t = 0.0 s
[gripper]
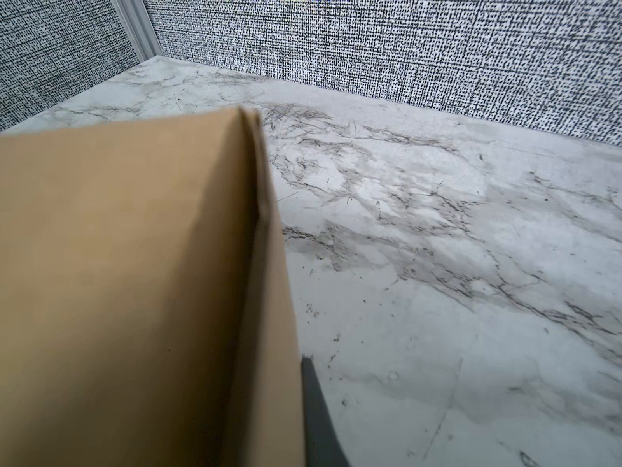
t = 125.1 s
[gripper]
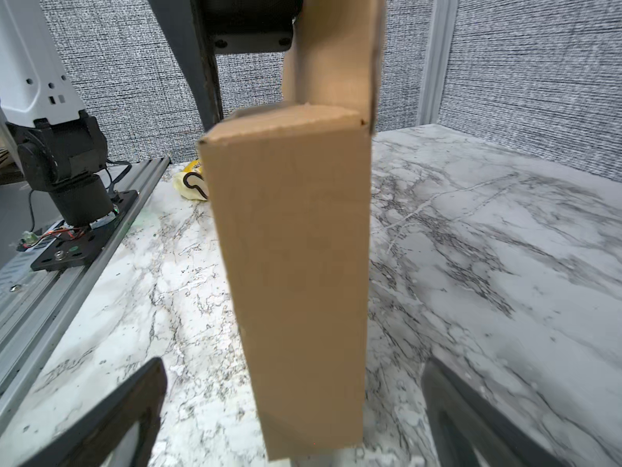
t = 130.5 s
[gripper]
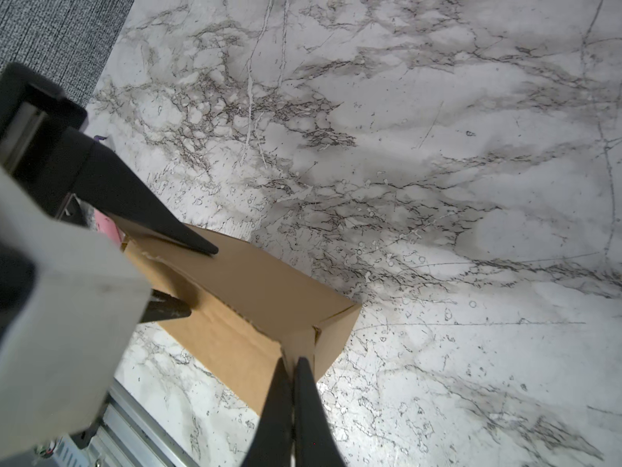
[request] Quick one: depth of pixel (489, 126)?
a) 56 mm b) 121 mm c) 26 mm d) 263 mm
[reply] d
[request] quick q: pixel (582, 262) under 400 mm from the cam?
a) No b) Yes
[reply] b
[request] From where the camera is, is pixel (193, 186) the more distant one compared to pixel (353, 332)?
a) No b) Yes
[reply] b
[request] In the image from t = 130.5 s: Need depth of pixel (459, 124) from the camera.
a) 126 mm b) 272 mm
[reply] b
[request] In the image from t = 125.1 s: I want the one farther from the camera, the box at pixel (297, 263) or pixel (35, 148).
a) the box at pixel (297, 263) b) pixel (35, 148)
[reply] b
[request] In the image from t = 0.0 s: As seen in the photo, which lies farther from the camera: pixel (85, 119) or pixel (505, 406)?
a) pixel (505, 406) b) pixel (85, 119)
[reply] b
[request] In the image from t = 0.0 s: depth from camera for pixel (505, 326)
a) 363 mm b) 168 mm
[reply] b
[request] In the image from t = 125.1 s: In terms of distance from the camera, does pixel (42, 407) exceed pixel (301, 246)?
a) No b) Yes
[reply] b
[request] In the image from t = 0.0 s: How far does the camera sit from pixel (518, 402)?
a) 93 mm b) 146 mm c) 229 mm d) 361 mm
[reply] b
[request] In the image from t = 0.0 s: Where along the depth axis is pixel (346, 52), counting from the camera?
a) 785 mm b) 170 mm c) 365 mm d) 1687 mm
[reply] c
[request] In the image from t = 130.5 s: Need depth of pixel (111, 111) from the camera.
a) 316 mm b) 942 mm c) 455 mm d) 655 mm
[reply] c
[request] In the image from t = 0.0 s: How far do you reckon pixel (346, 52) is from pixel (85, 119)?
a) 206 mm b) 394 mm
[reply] b
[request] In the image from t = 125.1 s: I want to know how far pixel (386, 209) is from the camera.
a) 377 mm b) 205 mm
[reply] a
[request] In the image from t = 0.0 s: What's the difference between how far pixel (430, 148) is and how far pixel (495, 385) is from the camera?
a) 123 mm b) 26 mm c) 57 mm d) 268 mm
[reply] a
